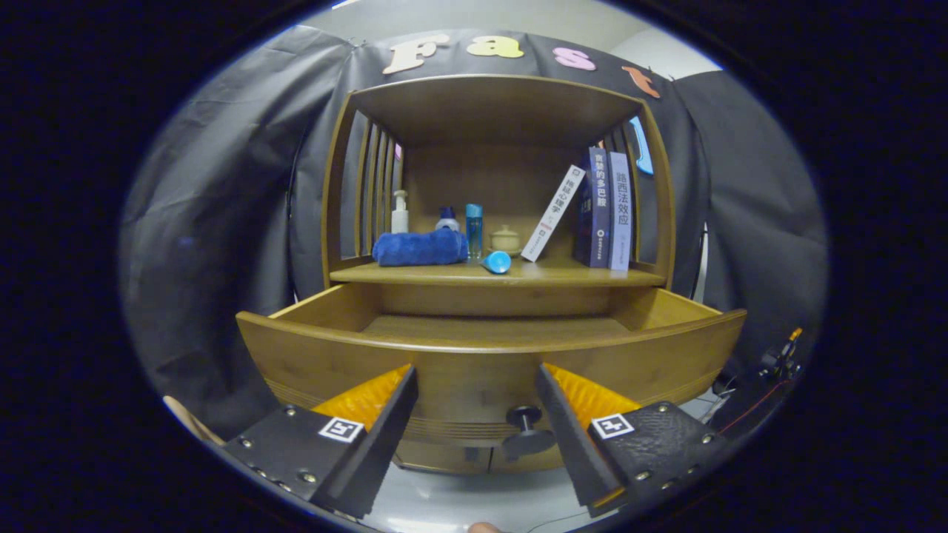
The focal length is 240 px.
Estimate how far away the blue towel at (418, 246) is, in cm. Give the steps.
Actual size: about 16.7 cm
Edges: (373, 249), (467, 244)
Size in the image = sqrt((467 - 373)^2 + (249 - 244)^2) = 94 px
Distance from the camera = focal length * actual size / size in the image = 240 * 16.7 / 94 = 42.6 cm
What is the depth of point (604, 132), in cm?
42.9
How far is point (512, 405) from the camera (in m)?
0.157
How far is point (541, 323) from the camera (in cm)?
41.5
